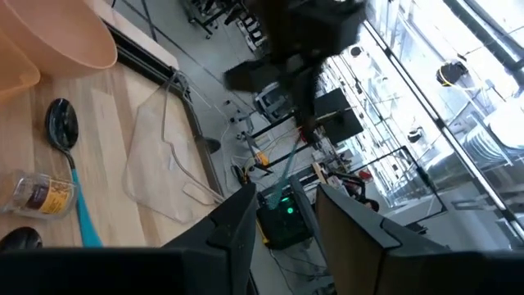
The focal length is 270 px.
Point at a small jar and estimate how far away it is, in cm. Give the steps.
Position in the image: (37, 196)
Edges: (34, 217), (41, 173)
Size in pixels = √((41 − 34)² + (217 − 173)²) = 45 px
True size ≈ 4.2 cm
Distance = focal length × true size / size in pixels = 270 × 4.2 / 45 = 25.2 cm
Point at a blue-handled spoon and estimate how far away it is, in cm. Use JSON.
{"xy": [60, 115], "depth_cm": 32.6}
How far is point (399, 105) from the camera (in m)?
3.969
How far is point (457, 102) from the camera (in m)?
3.497
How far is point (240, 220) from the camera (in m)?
0.072
